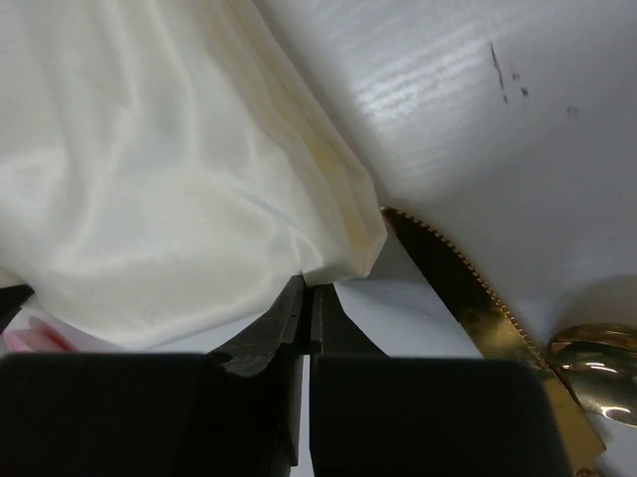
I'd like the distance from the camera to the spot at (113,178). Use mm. 191 mm
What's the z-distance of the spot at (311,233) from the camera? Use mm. 135 mm
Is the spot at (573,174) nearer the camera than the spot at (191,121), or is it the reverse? the spot at (573,174)
